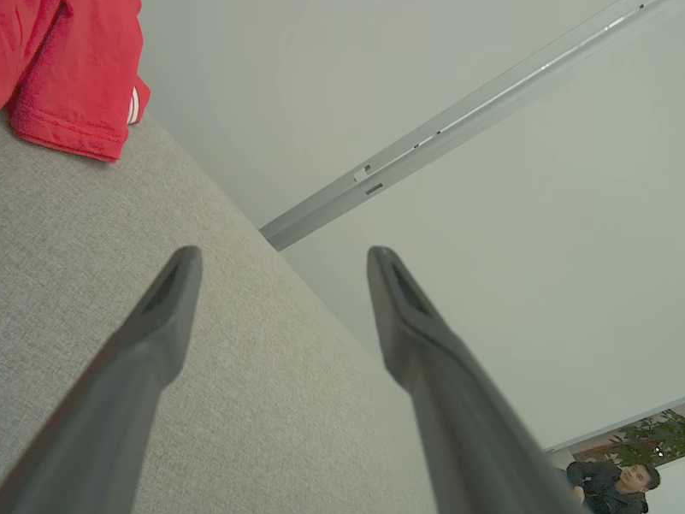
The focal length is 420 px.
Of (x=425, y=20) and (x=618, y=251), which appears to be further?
(x=618, y=251)

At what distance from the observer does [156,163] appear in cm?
36.4

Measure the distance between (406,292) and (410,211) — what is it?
0.799m

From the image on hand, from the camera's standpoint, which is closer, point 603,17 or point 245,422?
point 245,422

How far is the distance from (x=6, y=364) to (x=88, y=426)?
0.534 ft

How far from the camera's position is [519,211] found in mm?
902

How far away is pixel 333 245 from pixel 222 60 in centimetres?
42.8

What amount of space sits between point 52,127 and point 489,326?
3.318ft

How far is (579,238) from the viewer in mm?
952

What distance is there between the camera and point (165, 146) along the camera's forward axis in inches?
15.99

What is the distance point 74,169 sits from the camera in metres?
0.259

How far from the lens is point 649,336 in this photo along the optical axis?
1.129 meters

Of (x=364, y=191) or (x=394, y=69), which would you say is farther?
(x=364, y=191)

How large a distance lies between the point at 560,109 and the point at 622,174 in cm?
19.8

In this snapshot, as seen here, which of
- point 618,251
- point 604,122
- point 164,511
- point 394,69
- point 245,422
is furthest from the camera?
point 618,251

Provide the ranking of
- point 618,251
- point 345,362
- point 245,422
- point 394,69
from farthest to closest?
1. point 618,251
2. point 394,69
3. point 345,362
4. point 245,422

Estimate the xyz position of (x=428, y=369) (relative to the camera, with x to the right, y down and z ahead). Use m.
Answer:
(0.015, 0.019, 0.077)

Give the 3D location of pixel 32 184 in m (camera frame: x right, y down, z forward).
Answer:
(-0.186, -0.044, 0.222)

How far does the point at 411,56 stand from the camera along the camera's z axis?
0.702m

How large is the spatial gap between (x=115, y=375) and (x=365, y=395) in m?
0.516

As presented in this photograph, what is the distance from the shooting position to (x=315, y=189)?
82.1cm

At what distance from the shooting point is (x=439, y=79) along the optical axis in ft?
2.403

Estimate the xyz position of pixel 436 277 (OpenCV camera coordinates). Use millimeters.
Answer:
(201, 44, 972)
